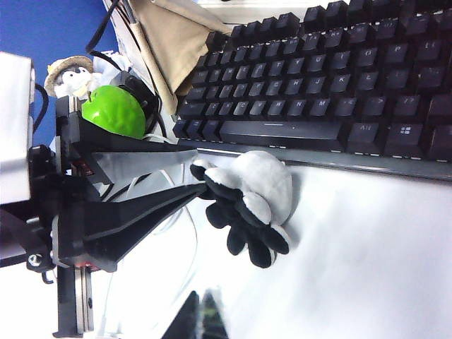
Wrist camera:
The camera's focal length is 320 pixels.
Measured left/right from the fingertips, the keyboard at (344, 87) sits 0.085 m to the right.
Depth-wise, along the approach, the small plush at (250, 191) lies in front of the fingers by 0.118 m.
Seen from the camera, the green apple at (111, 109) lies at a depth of 0.362 m.
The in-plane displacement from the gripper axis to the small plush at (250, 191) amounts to 0.020 m to the right and 0.047 m down.
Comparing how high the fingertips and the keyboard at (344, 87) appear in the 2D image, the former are lower.
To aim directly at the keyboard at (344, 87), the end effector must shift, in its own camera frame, up.
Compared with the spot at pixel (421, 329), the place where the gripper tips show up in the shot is higher.
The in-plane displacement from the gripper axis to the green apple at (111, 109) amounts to 0.130 m to the left and 0.051 m down.
